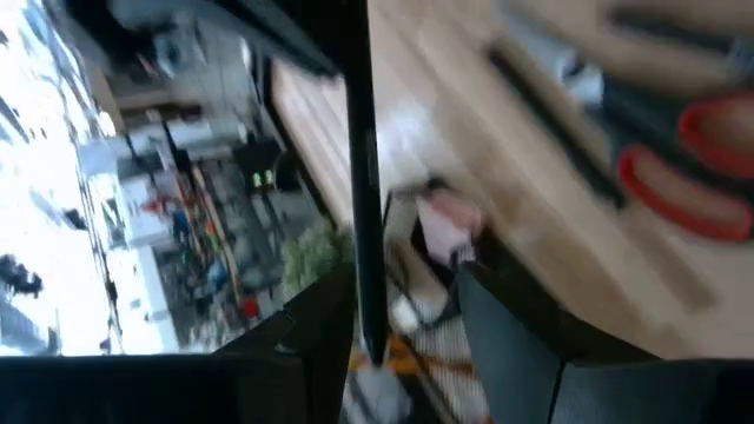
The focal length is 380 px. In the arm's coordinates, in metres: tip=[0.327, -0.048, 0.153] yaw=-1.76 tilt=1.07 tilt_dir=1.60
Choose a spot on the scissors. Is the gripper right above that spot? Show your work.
Scissors: at (685, 174)
Going straight down, the gripper lands at: (704, 168)
Error right in the picture ≈ -0.006 m
Error up in the picture ≈ -0.005 m
Picture right, in the arm's axes = (cos(yaw), sin(yaw)) = (cos(-1.76), sin(-1.76)) = (-0.188, -0.982)
Picture up, in the arm's axes = (-sin(yaw), cos(yaw)) = (0.982, -0.188)
Move = error right × picture right + error up × picture up = -0.006 × (-0.188, -0.982) + (-0.005) × (0.982, -0.188) = (-0.004, 0.007) m
Goal = tip + move = (0.327, -0.048) + (-0.004, 0.007) = (0.323, -0.041) m
Length of the move = √((-0.004)² + 0.007²) = 0.008 m
Lined up (within 0.02 m)? 0.008 < 0.02, so yes
